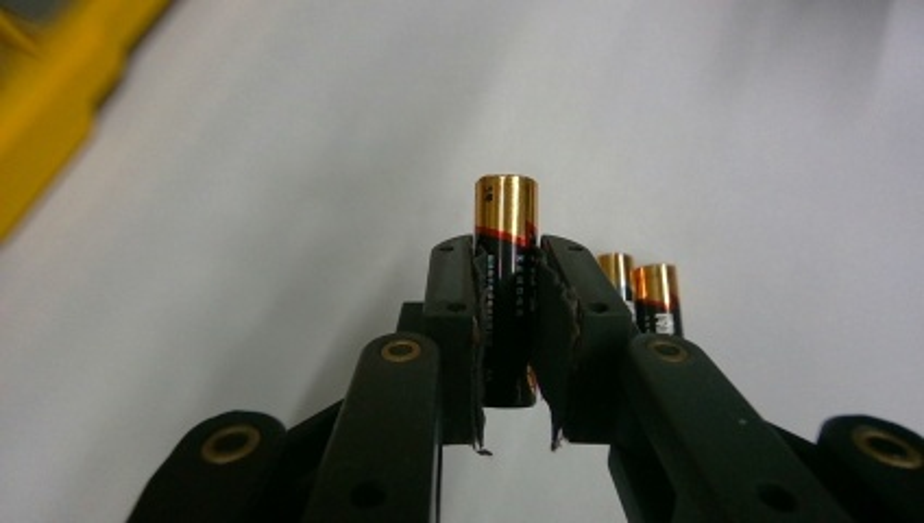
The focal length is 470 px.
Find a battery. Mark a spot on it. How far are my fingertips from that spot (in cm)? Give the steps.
Where the fingertips would meet: pixel (502, 293), depth ≈ 11.4 cm
Battery: pixel (504, 190), depth ≈ 10.1 cm
Forward = object depth − fingertip depth = 10.1 − 11.4 = -1.3 cm
Right of the fingertips ≈ -0.1 cm
Down from the fingertips ≈ -2.3 cm
Straight-line distance = √(forward² + right² + down²) = √((-1.3)² + (-0.1)² + (-2.3)²) = 2.6 cm
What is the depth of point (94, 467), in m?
0.140
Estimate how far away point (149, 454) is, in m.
0.142
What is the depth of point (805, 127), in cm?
19.6
